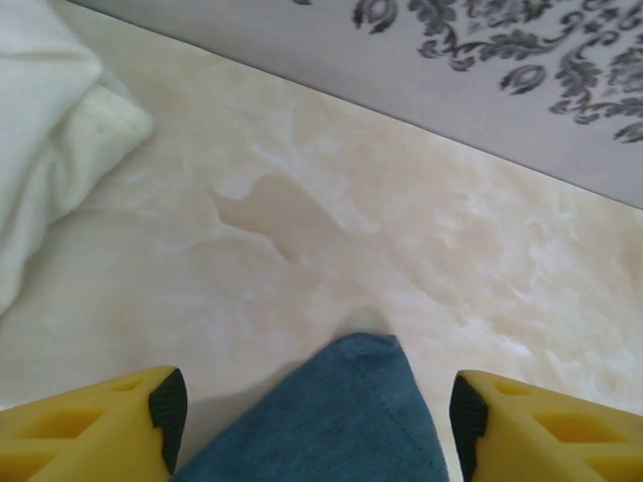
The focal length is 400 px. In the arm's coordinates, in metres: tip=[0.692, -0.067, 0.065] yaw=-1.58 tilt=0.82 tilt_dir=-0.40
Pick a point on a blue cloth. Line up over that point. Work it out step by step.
Blue cloth: at (347, 419)
Going straight down, the gripper lands at: (273, 380)
Error right in the picture ≈ 0.022 m
Error up in the picture ≈ -0.012 m
Picture right, in the arm's axes = (cos(yaw), sin(yaw)) = (cos(-1.58), sin(-1.58)) = (-0.009, -1.000)
Picture up, in the arm's axes = (-sin(yaw), cos(yaw)) = (1.000, -0.009)
Move = error right · picture right + error up · picture up = 0.022 · (-0.009, -1.000) + (-0.012) · (1.000, -0.009) = (-0.012, -0.022) m
Target = tip + move = (0.692, -0.067) + (-0.012, -0.022) = (0.680, -0.089) m
Length of the move = √((-0.012)² + (-0.022)²) = 0.025 m
Lined up before the move (within 0.02 m)? 0.025 ≥ 0.02, so no
